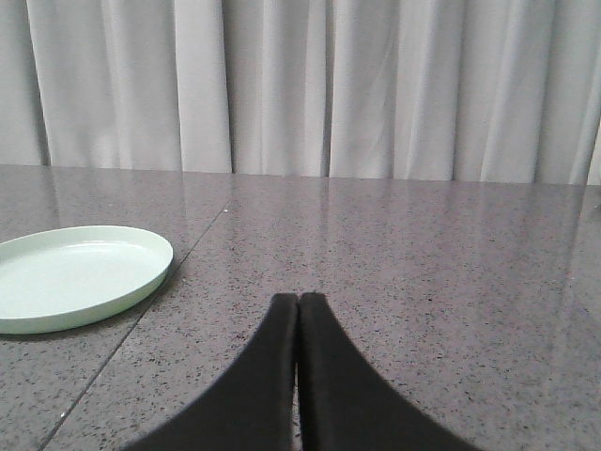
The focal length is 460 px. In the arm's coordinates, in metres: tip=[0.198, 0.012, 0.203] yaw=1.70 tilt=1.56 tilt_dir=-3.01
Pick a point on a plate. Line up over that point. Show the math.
Plate: at (76, 274)
Where the gripper would land: below the picture
Offset right in the picture: about -0.202 m
Offset up in the picture: about 0.284 m
Picture right, in the arm's axes = (cos(yaw), sin(yaw)) = (cos(1.70), sin(1.70)) = (-0.129, 0.992)
Picture up, in the arm's axes = (-sin(yaw), cos(yaw)) = (-0.992, -0.129)
Move = offset right * picture right + offset up * picture up = -0.202 * (-0.129, 0.992) + 0.284 * (-0.992, -0.129) = (-0.256, -0.237) m
New position = tip + move = (0.198, 0.012) + (-0.256, -0.237) = (-0.058, -0.225) m
Distance to move = sqrt((-0.256)^2 + (-0.237)^2) = 0.349 m
Lined up to begin with (within 0.02 m)? 0.349 >= 0.02, so no
